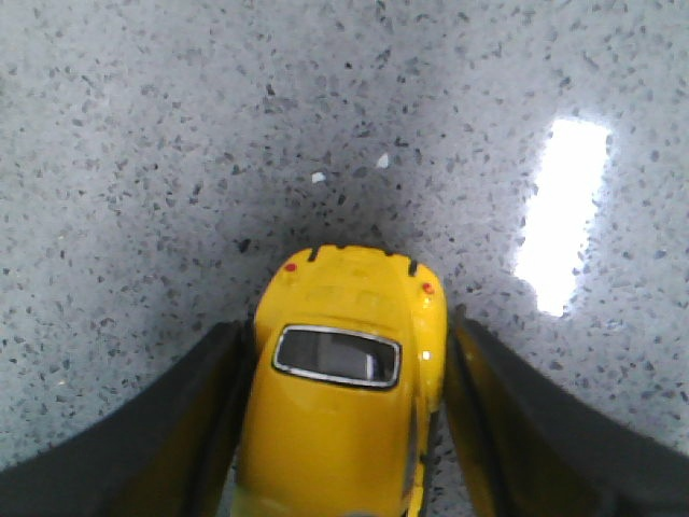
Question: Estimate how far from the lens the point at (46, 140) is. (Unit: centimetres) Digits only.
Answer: 15.4

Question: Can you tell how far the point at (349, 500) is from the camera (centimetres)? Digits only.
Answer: 9.5

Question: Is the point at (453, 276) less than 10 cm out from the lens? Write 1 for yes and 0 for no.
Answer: 0

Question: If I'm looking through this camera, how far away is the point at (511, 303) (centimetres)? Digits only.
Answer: 13.4

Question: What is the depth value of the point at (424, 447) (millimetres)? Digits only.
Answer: 111

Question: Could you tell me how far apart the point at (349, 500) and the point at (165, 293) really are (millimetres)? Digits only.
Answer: 82

